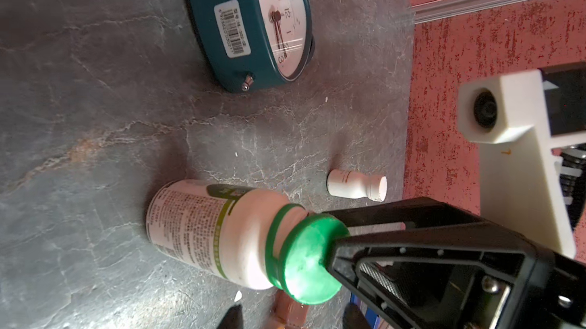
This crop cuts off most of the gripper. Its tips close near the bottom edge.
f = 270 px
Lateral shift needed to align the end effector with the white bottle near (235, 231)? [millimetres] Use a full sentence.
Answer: Measured left/right from the fingertips, the white bottle near (235, 231) sits 26 millimetres left.
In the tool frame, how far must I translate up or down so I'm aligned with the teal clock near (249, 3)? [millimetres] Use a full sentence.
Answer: The gripper's vertical error to the teal clock near (249, 3), expressed in its own frame, is 96 millimetres up.
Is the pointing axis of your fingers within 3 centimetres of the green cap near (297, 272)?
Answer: yes
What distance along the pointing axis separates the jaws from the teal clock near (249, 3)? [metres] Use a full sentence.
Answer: Along where the gripper points, the separation between its tips and the teal clock near (249, 3) is 0.124 metres.
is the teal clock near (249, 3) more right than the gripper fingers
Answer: no
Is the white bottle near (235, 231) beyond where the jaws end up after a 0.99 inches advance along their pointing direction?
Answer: yes
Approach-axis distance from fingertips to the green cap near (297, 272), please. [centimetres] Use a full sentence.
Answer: Projected onto the approach axis, the distance from the fingertips to the green cap near (297, 272) comes to 3.0 centimetres.
